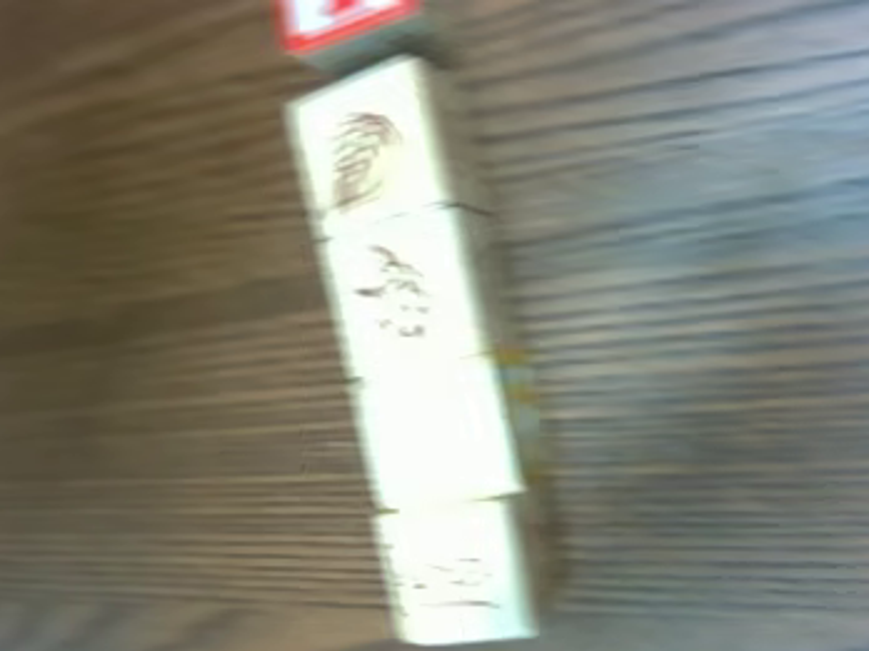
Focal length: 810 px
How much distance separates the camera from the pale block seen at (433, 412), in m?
0.170 metres
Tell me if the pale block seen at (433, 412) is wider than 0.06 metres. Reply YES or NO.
NO
